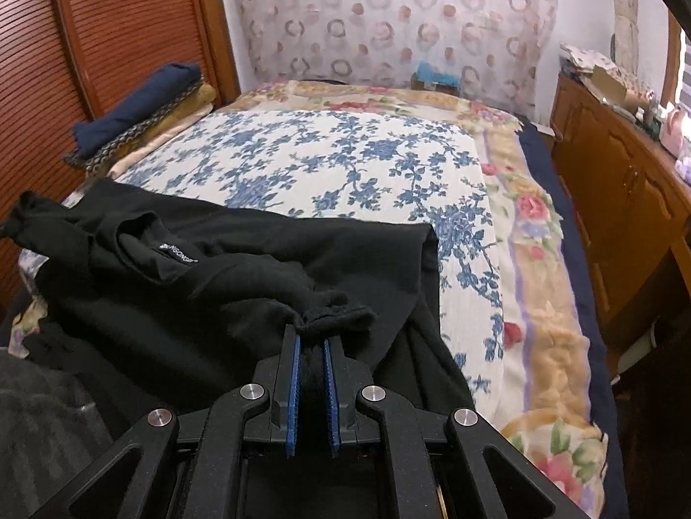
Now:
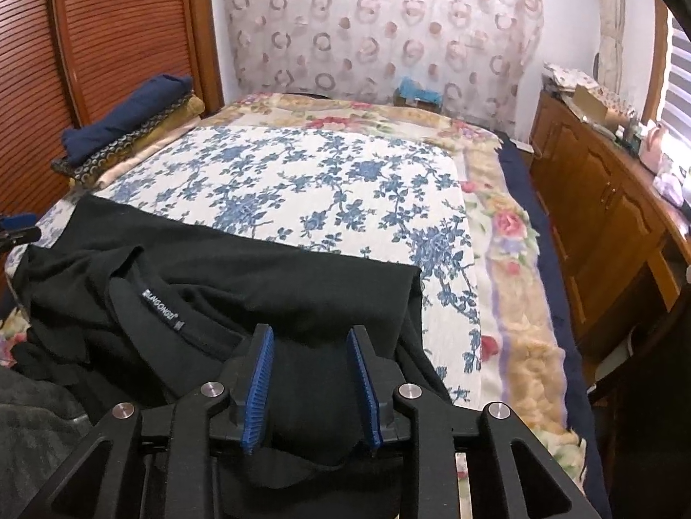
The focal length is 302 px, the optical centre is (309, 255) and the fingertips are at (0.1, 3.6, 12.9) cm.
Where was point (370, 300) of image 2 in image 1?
[378, 272]
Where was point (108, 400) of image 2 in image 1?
[115, 388]
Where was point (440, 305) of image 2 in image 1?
[459, 287]
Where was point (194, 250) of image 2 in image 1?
[203, 222]
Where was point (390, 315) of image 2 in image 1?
[400, 290]
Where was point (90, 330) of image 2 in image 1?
[99, 317]
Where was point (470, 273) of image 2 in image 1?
[492, 254]
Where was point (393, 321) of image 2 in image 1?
[404, 299]
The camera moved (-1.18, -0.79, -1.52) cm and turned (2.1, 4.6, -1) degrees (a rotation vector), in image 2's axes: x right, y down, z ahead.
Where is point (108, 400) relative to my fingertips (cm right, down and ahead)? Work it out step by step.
Match in image 1: (115, 388)
Lens distortion: too large to triangulate
Depth by eye ≈ 21.5 cm
Right of the camera ≈ -19.2 cm
Down from the camera ≈ 13.8 cm
From the fingertips = (right, down, depth) − fingertips = (-19.2, 13.8, 21.5) − (0.1, 3.6, 12.9) = (-19.3, 10.2, 8.6) cm
Would the fingertips close on that exact spot? no
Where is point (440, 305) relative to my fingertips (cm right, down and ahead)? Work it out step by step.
Match in image 1: (459, 287)
Lens distortion: too large to triangulate
Depth by eye ≈ 24.9 cm
Right of the camera ≈ 11.7 cm
Down from the camera ≈ 4.5 cm
From the fingertips = (right, down, depth) − fingertips = (11.7, 4.5, 24.9) − (0.1, 3.6, 12.9) = (11.6, 0.9, 12.0) cm
Would the fingertips close on that exact spot? no
